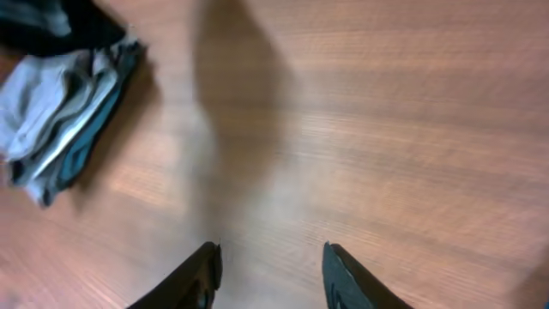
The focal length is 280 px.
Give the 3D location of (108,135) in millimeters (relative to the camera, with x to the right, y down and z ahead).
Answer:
(-269, -30, 455)

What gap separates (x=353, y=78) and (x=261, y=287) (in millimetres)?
231

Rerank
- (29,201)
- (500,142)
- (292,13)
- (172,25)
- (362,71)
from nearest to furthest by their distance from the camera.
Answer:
(500,142), (362,71), (292,13), (172,25), (29,201)

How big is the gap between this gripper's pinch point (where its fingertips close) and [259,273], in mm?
208

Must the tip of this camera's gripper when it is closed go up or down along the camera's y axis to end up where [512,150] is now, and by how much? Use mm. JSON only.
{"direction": "up", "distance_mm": 37}

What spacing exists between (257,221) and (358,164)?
0.394 feet

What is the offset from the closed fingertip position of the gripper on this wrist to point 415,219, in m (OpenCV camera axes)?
(0.120, 0.020, 0.137)

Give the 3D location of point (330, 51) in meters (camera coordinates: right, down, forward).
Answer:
(0.064, -0.112, 0.303)

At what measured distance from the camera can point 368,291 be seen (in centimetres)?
6.1

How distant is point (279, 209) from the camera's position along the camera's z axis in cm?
28.9

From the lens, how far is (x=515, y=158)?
0.210m

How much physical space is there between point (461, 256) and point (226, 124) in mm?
268

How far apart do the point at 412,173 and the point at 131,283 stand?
361 millimetres

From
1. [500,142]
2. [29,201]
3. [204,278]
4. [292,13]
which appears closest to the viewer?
[204,278]

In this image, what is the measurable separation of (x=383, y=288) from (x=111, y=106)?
468mm

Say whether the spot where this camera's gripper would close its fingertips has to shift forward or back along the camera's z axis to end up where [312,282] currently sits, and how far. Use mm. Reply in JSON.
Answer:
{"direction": "forward", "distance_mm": 163}

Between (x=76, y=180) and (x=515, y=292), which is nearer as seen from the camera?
(x=515, y=292)

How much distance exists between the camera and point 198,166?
1.153 feet

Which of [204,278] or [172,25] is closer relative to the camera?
[204,278]

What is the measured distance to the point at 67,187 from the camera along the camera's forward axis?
1.548 feet

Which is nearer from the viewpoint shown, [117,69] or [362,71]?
[362,71]

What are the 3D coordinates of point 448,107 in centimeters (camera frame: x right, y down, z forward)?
(15.2, -4.0, 23.9)

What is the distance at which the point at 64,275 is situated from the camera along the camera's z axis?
1.400 feet

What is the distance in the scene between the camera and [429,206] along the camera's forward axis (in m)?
0.229

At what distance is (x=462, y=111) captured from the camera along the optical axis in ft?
0.764

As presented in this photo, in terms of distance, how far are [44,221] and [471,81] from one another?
65.0cm

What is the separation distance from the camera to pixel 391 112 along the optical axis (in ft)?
0.851
